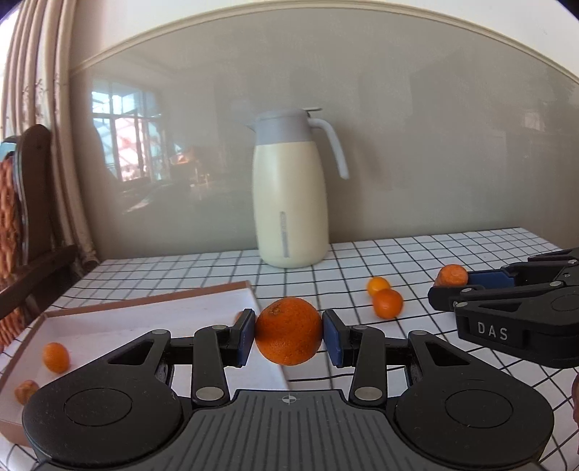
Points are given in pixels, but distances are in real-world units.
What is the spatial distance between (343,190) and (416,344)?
20.56 inches

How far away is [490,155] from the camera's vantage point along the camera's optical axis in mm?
527

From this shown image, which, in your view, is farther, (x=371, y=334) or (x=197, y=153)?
(x=197, y=153)

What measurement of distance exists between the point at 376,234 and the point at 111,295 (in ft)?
1.898

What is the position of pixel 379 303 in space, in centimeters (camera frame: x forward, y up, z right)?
(31.4, -6.5, 11.0)

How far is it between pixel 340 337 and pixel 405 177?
0.553 meters

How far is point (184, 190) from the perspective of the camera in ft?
1.901

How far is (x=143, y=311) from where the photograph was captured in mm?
323

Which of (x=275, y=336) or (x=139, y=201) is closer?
(x=275, y=336)

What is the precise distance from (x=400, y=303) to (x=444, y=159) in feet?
1.411

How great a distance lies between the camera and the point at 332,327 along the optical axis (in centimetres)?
11.6

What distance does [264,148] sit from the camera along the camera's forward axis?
427 mm

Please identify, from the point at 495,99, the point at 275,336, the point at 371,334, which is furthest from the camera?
the point at 495,99

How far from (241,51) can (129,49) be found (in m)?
0.307

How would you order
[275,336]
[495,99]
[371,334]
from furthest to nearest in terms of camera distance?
1. [495,99]
2. [275,336]
3. [371,334]

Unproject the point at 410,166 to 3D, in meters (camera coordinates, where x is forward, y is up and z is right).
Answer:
(0.551, 0.189, 0.274)

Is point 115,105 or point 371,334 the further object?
point 115,105

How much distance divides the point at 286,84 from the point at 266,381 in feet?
1.773

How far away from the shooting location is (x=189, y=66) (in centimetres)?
47.7

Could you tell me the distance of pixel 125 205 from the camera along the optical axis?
1.936ft

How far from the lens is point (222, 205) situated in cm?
59.1

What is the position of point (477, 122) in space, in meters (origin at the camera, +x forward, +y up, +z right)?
(0.501, 0.319, 0.472)

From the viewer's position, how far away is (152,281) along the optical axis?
0.475m
